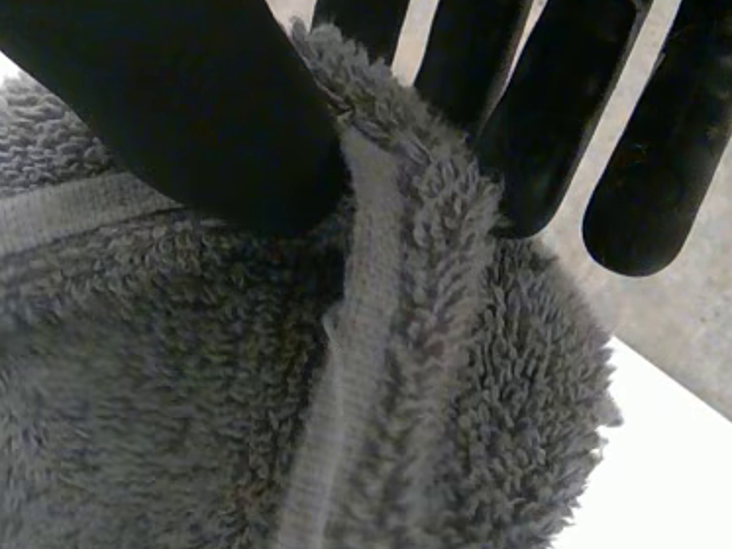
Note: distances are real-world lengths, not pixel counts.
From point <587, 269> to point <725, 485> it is 22.0 cm.
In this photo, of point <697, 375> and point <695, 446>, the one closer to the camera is point <695, 446>.
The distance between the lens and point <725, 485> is 51.5 cm.
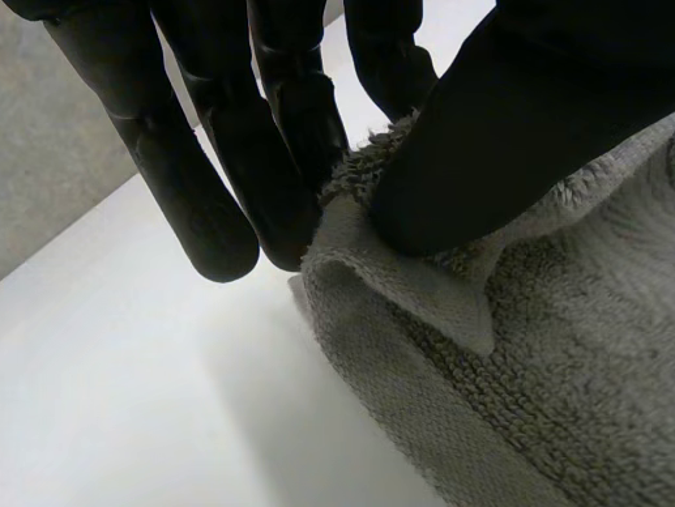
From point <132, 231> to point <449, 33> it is 34.2 cm.
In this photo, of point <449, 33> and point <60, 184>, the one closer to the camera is point <449, 33>.
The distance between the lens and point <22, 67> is 51.9 cm.
